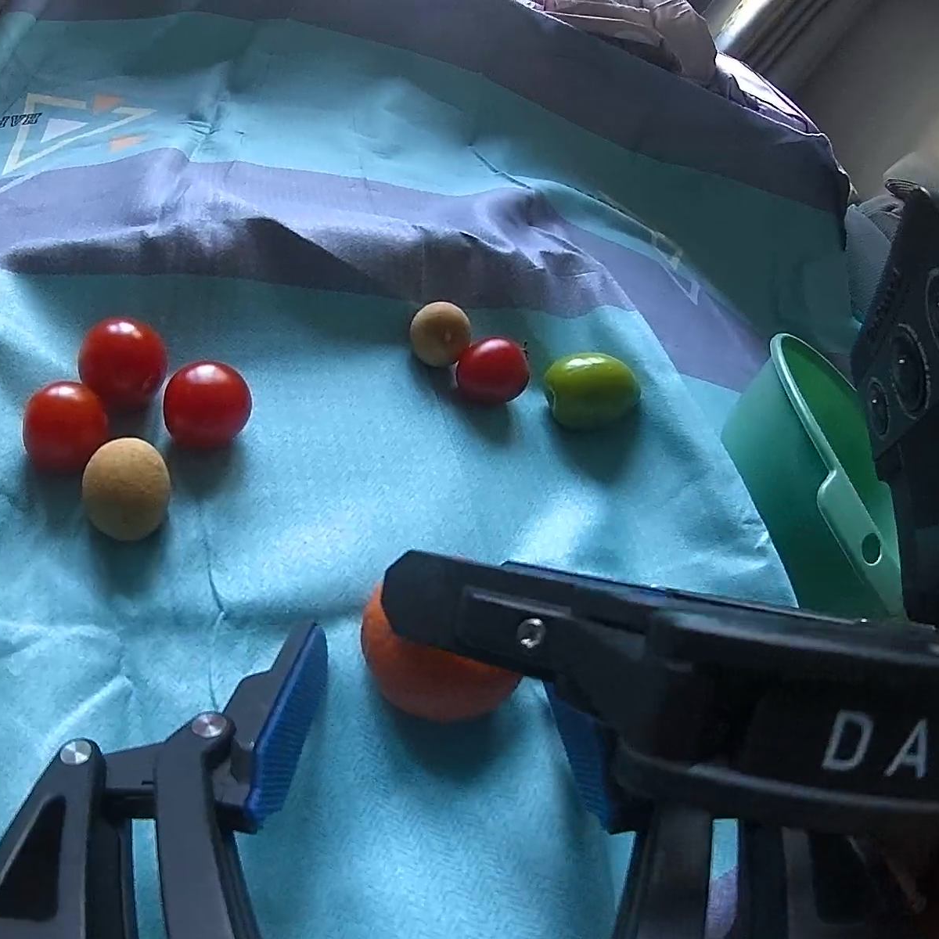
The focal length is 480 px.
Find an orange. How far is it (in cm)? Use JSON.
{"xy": [429, 683], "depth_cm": 10.1}
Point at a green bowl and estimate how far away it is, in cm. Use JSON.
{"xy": [793, 436], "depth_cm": 17.2}
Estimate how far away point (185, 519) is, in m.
0.124
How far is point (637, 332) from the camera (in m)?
0.215
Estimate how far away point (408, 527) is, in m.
0.151
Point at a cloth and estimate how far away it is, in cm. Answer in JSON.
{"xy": [264, 181], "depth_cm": 21.9}
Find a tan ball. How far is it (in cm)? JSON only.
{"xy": [124, 475], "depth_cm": 10.4}
